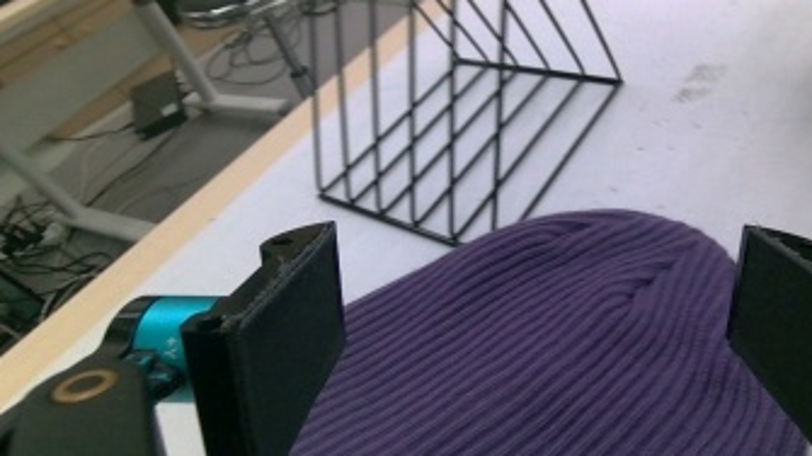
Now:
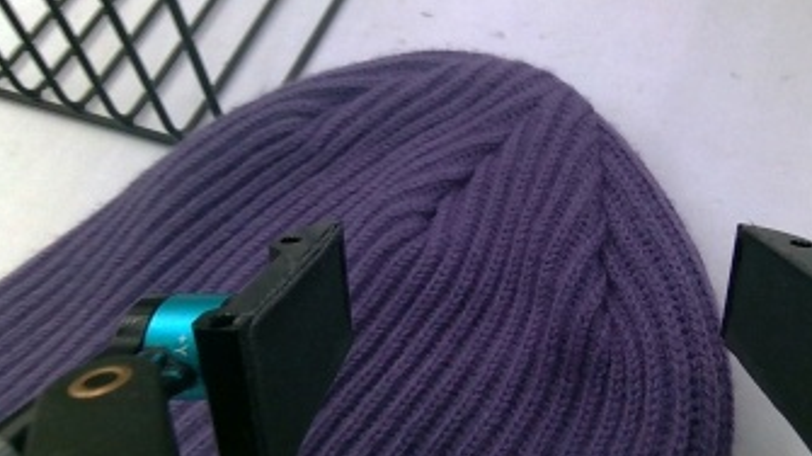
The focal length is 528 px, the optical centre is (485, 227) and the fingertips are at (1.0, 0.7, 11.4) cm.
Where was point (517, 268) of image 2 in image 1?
[682, 330]
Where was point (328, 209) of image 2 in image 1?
[566, 287]
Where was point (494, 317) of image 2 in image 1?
[667, 355]
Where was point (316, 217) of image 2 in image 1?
[557, 290]
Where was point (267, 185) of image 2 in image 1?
[528, 269]
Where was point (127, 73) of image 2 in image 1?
[414, 197]
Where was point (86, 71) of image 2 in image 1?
[385, 193]
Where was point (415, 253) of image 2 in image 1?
[622, 315]
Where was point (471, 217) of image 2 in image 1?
[655, 301]
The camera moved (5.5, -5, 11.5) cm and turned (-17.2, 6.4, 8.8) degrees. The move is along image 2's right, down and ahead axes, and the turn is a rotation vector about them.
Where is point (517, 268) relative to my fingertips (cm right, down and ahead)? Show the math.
In image 1: (682, 330)
Lens distortion: small
Without the rotation = (682, 330) rotated by (17.2, -6.4, -8.8) degrees = (617, 144)
Disparity in y = 144 − 268 = -124 px
Pixels from centre = 144 − 227 = -83 px
Depth = (focal length × move down − pixels from centre × move ahead) / disparity = (528 × (-5) − (-83) × 11.5) / (-124) = (-2640 − (-954.5)) / (-124) = -1685.5 / (-124) = 13.6 cm
Right of the camera = (x − centre x) × depth / focal length = (517 − 485) × 13.6 / 528 = 0.8 cm
Down from the camera = (y − centre y) × depth / focal length = (268 − 227) × 13.6 / 528 = 1.1 cm
Offset = (right, down, depth) − fingertips = (0.8, 1.1, 13.6) − (1.0, 0.7, 11.4) = (-0.2, 0.4, 2.2) cm
Is that point where the fingertips would close? no
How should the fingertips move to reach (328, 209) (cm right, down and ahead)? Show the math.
In image 1: (566, 287)
Lens distortion: small
Without the rotation = (566, 287) rotated by (17.2, -6.4, -8.8) degrees = (503, 119)
Disparity in x = 503 − 328 = 175 px
Pixels from centre = 503 − 485 = 18 px
Depth = (focal length × move right − pixels from centre × move ahead) / disparity = (528 × 5.5 − 18 × 11.5) / 175 = (2904 − 207) / 175 = 2697 / 175 = 15.4 cm
Right of the camera = (x − centre x) × depth / focal length = (328 − 485) × 15.4 / 528 = -4.6 cm
Down from the camera = (y − centre y) × depth / focal length = (209 − 227) × 15.4 / 528 = -0.5 cm
Offset = (right, down, depth) − fingertips = (-4.6, -0.5, 15.4) − (1.0, 0.7, 11.4) = (-5.6, -1.2, 4.0) cm
Is that point where the fingertips would close? no
